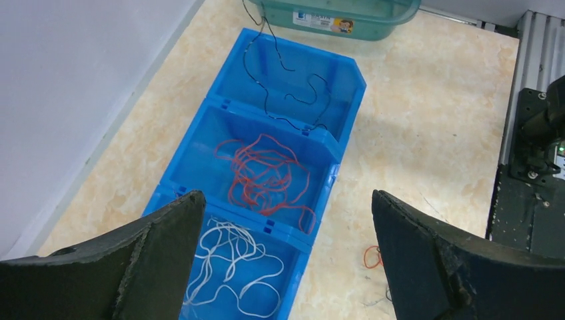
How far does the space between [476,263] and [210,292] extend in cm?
46.6

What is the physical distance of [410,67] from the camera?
1.984 ft

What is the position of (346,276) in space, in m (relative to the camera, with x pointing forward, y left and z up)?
(0.471, -0.097, -0.191)

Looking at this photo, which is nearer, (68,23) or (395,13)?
(68,23)

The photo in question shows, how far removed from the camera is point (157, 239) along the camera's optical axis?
97 millimetres

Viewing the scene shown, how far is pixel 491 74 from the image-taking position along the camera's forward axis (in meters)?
0.594

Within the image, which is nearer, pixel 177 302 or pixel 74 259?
pixel 74 259

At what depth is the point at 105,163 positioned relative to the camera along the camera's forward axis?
0.548 meters

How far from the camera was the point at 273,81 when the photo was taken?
592mm

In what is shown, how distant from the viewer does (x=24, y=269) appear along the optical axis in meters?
0.049

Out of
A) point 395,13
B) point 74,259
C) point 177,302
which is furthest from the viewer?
point 395,13

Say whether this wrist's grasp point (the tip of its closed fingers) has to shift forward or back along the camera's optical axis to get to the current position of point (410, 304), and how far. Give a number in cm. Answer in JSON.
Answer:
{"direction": "back", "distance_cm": 4.8}

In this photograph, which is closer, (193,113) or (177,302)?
(177,302)

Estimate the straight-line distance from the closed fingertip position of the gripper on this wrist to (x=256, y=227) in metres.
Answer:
0.254

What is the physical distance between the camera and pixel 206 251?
0.481m

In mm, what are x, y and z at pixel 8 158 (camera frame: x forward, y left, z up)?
(437, 427, 3)

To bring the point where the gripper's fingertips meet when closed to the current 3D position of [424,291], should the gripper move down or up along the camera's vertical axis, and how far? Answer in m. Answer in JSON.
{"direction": "down", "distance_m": 0.023}

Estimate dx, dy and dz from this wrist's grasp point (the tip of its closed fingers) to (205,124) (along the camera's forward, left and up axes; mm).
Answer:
(314, 132, 77)

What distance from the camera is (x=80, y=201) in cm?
52.3

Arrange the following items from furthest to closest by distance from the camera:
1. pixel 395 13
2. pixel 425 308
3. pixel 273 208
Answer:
1. pixel 395 13
2. pixel 273 208
3. pixel 425 308

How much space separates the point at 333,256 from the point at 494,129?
398 millimetres

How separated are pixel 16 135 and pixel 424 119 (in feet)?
2.284

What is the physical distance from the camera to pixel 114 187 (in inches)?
20.88

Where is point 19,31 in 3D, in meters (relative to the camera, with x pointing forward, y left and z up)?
(0.392, 0.367, 0.176)

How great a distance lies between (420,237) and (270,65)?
0.511 metres

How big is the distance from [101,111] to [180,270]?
57.2 centimetres

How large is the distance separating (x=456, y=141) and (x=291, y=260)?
383mm
